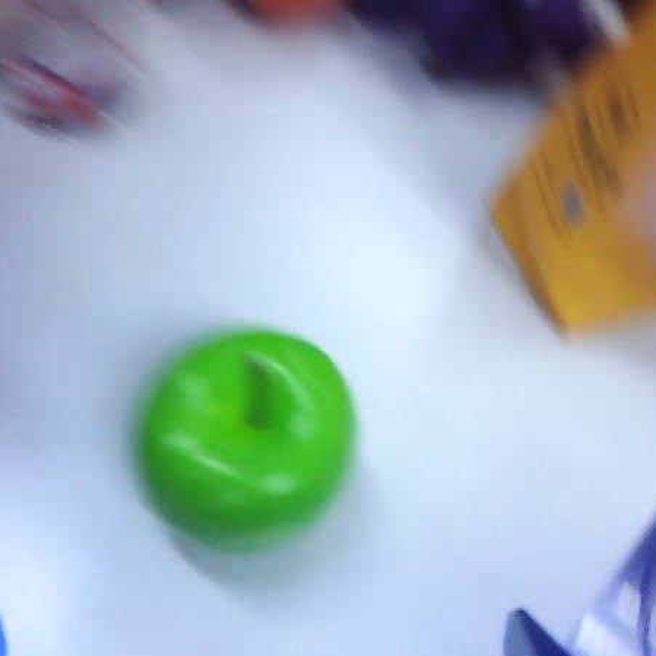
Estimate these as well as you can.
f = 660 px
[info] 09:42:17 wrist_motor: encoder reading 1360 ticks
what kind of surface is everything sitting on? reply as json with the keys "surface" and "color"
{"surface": "smooth flat surface", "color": "white"}
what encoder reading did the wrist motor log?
1360 ticks
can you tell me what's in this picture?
it's a blurry view of a shiny green apple-like fruit on a white surface, with a yellow-orange package at the right and some dark purple and red things along the top.
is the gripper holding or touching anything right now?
no, it doesn't look like it's holding or touching anything.
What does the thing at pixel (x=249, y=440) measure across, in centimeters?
7.6 centimeters
